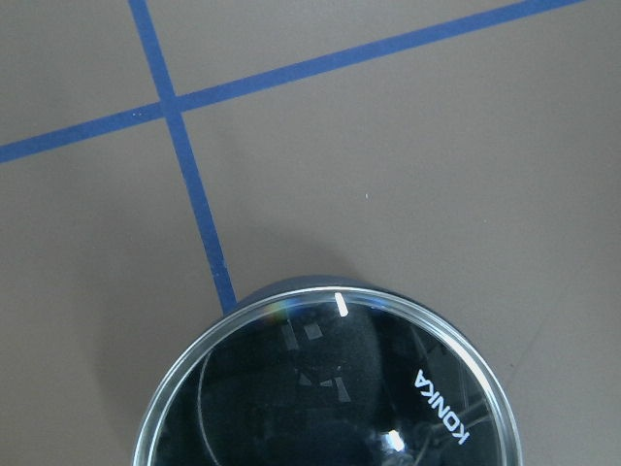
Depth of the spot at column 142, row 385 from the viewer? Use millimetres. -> Measured from the camera, the spot at column 142, row 385 is 284 mm away.
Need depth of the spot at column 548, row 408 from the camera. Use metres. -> Seen from the camera, the spot at column 548, row 408 lies at a depth of 0.301 m.
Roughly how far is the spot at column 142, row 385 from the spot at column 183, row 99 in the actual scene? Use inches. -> In the real scene, the spot at column 142, row 385 and the spot at column 183, row 99 are separated by 7.2 in, point to point.
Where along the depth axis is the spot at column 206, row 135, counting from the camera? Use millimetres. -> The spot at column 206, row 135 is at a depth of 283 mm.
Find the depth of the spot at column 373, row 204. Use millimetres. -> The camera sees the spot at column 373, row 204 at a depth of 291 mm.
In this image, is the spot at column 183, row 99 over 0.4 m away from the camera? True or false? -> False
